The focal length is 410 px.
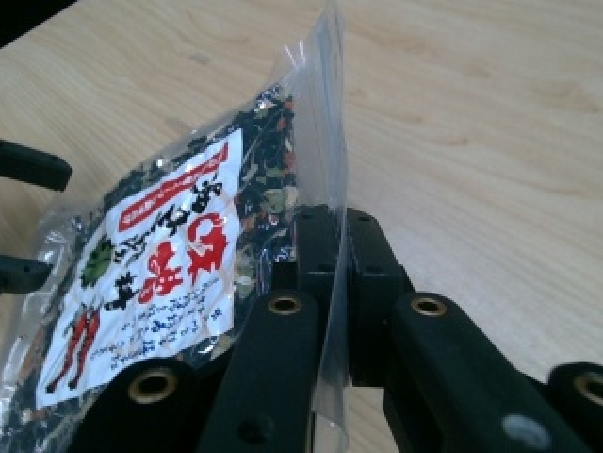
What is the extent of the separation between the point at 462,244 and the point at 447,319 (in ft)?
0.500

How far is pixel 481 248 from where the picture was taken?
207 mm

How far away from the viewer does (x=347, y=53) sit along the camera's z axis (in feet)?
1.017

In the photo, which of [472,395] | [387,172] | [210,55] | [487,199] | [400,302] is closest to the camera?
[472,395]

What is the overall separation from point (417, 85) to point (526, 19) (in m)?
0.099

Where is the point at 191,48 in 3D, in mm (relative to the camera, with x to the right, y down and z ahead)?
(-96, -156, 356)

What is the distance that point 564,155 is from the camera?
0.744 feet

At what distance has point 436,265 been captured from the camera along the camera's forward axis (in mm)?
206

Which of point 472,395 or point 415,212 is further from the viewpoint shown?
point 415,212

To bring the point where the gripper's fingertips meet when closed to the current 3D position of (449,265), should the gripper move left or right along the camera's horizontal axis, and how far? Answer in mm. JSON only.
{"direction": "right", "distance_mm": 66}

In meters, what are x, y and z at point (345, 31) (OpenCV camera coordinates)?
(0.035, -0.155, 0.325)

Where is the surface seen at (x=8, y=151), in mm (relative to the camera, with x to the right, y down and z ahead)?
(-165, -42, 227)

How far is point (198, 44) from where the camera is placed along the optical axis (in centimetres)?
35.7

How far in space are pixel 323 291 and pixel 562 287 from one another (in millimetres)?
159

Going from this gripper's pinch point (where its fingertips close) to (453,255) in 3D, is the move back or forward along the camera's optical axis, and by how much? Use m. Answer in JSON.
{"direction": "forward", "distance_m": 0.095}

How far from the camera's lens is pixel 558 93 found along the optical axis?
25.1 cm

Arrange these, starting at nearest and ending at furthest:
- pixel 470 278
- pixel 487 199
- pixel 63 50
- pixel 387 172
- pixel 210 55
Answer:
pixel 470 278 → pixel 487 199 → pixel 387 172 → pixel 210 55 → pixel 63 50

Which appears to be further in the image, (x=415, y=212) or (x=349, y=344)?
(x=415, y=212)

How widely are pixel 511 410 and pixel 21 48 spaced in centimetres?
52.7

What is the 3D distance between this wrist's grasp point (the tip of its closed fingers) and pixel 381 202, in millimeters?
127

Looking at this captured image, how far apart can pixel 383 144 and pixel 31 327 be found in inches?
9.20

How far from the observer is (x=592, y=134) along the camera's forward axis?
0.756 feet

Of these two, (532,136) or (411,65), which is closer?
(532,136)

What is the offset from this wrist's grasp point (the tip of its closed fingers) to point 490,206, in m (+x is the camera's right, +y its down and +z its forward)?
(0.093, -0.017, 0.106)

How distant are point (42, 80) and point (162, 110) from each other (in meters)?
0.153

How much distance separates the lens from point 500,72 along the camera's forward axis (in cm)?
26.9

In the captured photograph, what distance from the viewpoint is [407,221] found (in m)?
0.223
